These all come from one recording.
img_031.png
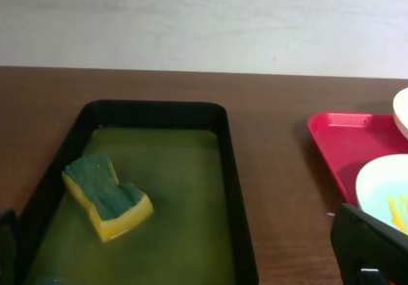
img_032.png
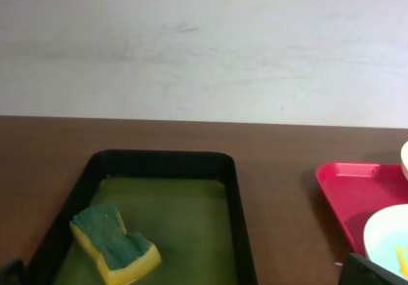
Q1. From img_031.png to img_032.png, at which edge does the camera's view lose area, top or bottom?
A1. Bottom.

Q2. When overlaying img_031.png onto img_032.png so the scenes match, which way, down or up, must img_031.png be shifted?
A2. Down.

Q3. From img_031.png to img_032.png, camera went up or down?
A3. Up.

